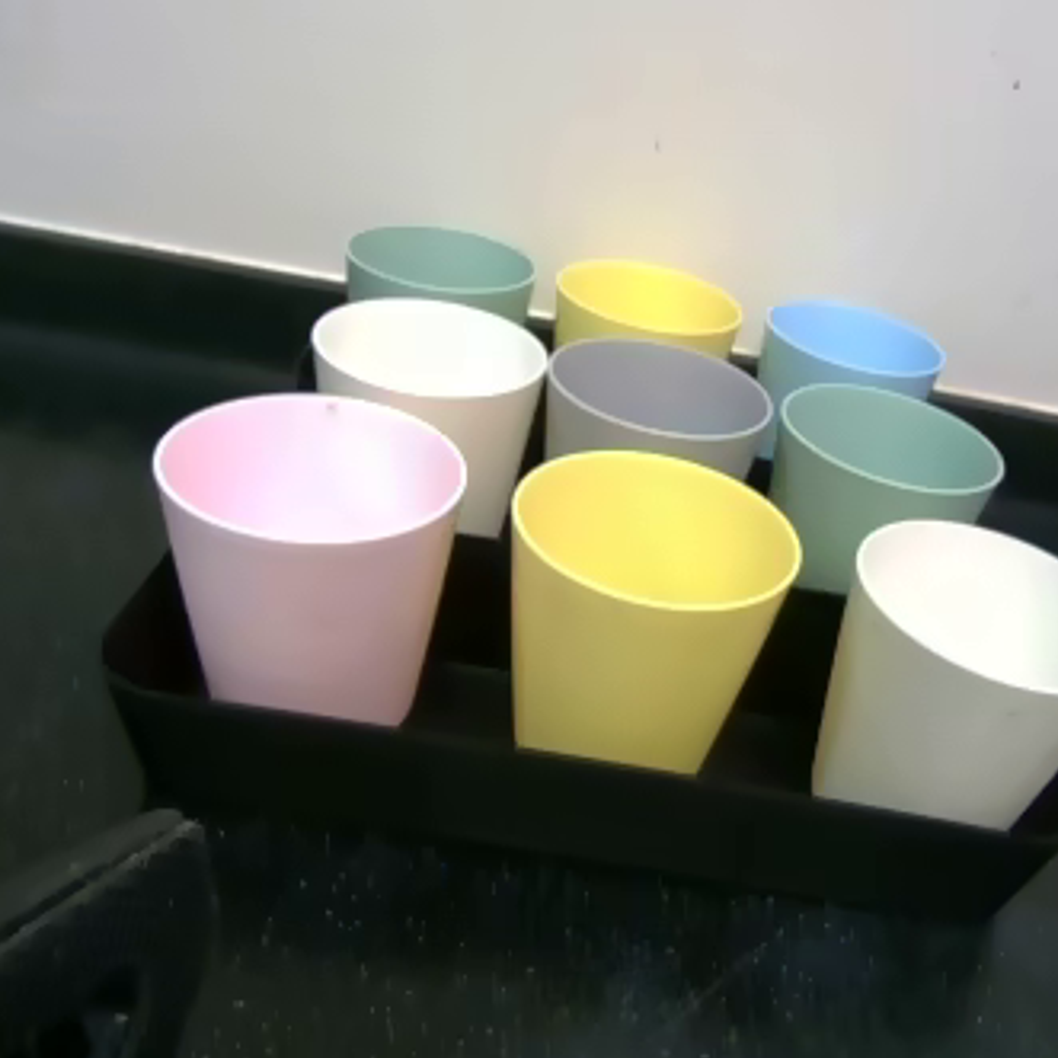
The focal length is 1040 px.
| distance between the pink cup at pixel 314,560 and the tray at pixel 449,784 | 0.07 m. |
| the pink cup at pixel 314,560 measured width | 0.07 m. |
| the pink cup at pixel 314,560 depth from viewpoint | 0.24 m. |
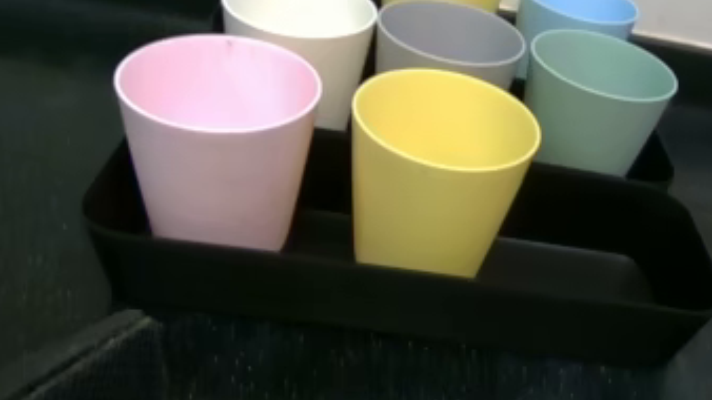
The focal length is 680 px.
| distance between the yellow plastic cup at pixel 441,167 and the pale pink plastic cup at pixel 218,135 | 0.08 m. |
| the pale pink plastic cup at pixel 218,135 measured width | 0.07 m. |
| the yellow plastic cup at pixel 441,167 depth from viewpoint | 0.25 m. |
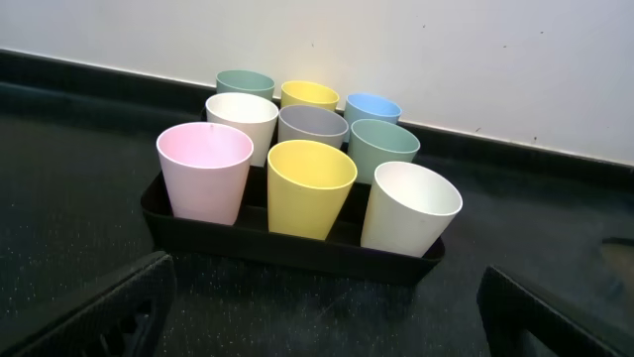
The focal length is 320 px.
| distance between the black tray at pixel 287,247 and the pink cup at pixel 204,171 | 0.09 m. |
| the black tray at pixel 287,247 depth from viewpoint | 0.27 m. |
